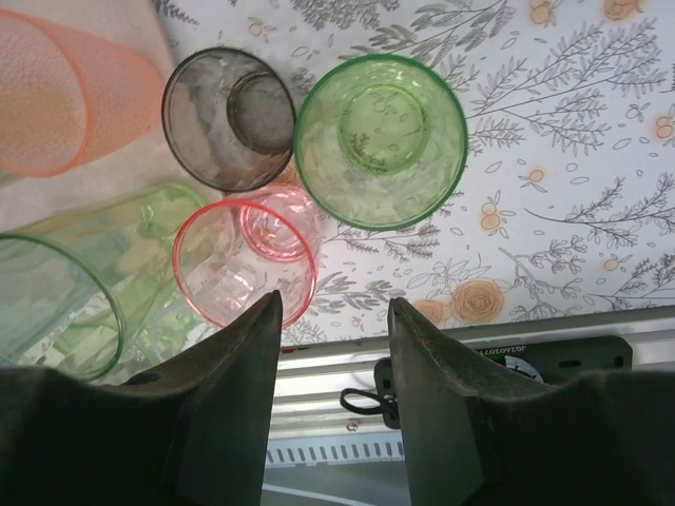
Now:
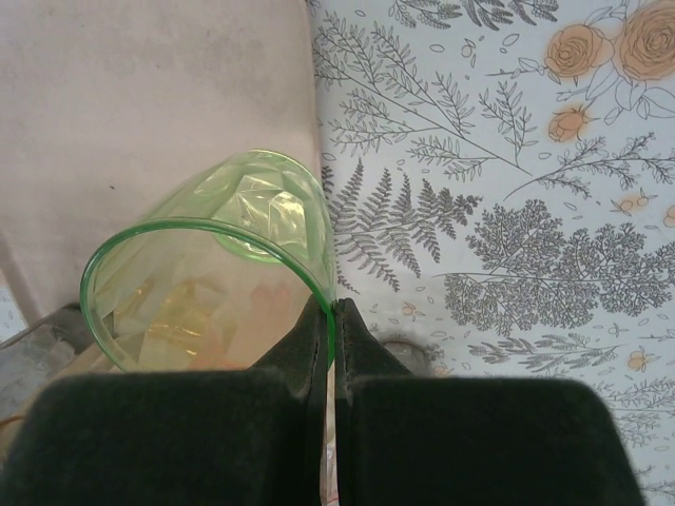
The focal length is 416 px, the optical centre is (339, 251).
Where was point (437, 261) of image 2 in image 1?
out of view
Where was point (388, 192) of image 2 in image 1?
out of view
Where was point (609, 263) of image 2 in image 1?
out of view
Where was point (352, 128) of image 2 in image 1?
out of view
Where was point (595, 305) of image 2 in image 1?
out of view
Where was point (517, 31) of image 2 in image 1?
out of view
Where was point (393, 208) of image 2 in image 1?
out of view
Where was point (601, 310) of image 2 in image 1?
out of view
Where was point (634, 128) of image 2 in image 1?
out of view
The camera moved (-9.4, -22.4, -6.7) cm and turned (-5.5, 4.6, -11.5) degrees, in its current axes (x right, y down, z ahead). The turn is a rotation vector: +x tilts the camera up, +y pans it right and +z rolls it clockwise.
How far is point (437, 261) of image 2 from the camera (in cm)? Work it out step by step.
In image 1: out of view, so can't triangulate
Depth ≈ 29.3 cm
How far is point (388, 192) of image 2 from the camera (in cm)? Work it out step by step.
In image 1: out of view, so can't triangulate
Depth ≈ 27.5 cm
